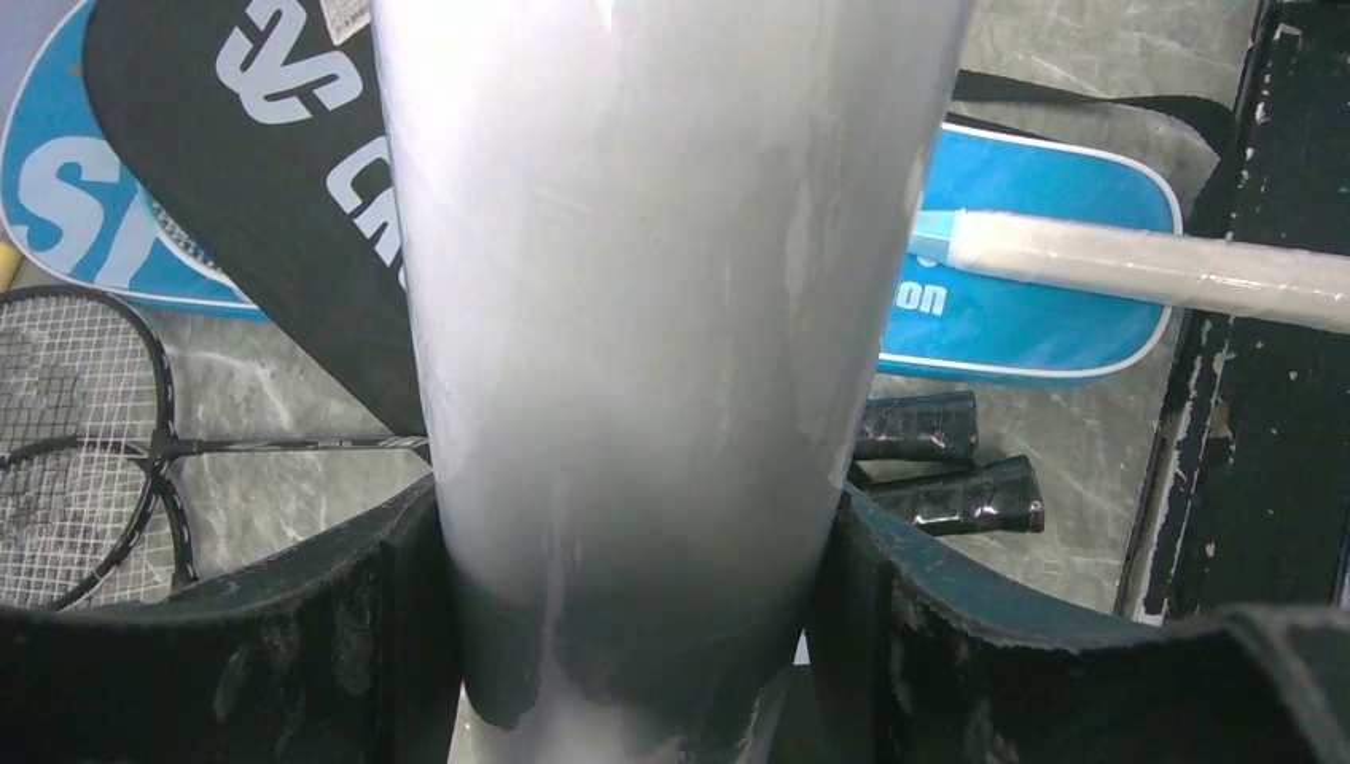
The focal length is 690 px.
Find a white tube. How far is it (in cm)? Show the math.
Position in the image: (1239, 279)
Endpoints: (1146, 300), (1157, 232)
Size in the image = √((1157 − 1146)² + (300 − 232)²) = 69 px
Real size ≈ 2.6 cm
Distance from the camera = focal length × real size ÷ size in the image = 690 × 2.6 ÷ 69 = 26.0 cm
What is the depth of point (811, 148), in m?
0.063
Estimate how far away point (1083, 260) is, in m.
0.266
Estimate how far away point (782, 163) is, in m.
0.063
